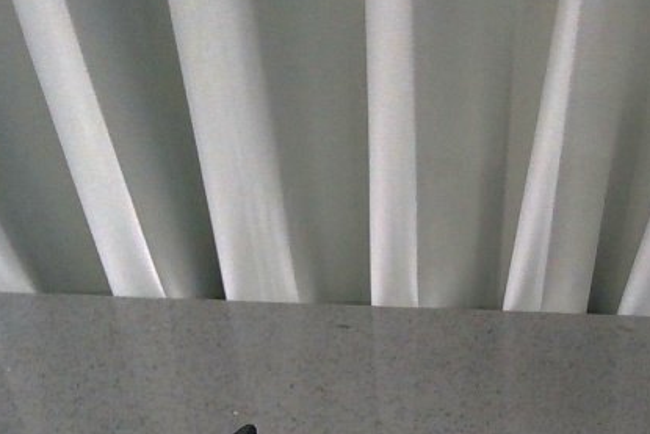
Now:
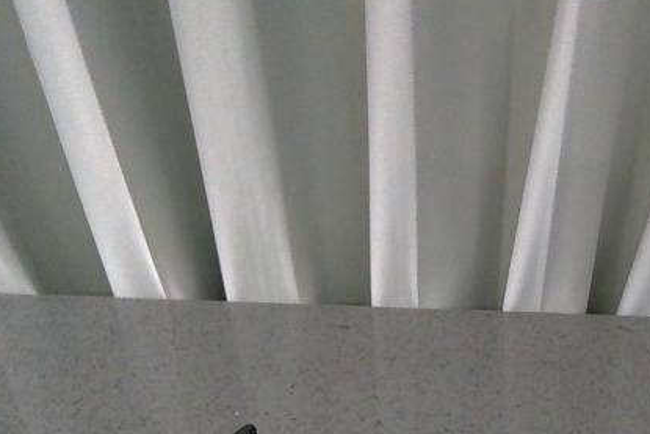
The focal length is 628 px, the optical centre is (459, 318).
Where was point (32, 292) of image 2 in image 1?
[30, 290]
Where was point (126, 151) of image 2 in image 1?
[125, 149]
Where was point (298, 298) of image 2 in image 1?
[297, 297]
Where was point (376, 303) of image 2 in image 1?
[376, 302]
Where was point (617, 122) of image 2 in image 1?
[618, 122]
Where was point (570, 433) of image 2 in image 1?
[571, 433]
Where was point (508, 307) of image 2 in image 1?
[508, 307]
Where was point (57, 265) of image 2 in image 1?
[56, 264]
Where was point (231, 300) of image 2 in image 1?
[230, 298]
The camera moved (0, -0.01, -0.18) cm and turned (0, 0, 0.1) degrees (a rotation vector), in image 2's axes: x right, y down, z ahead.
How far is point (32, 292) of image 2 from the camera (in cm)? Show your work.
In image 1: (30, 290)
Lens distortion: small
With the camera's turn undone = (30, 290) rotated by (0, 0, -0.1) degrees = (30, 291)
Shift in x = 30 - 32 = -2 px, too small to triangulate
Estimated depth ≈ 64.9 cm
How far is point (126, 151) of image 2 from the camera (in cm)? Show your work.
In image 1: (125, 149)
Lens distortion: small
With the camera's turn undone = (125, 149) rotated by (0, 0, -0.1) degrees = (125, 150)
Shift in x = 125 - 126 = -1 px, too small to triangulate
Estimated depth ≈ 53.9 cm
